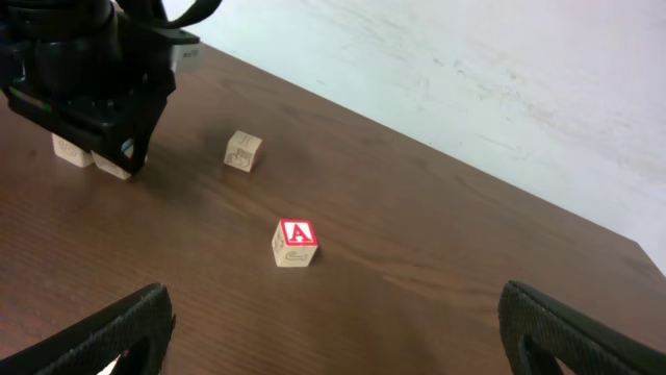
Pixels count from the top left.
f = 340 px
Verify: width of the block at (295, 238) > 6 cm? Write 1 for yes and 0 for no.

0

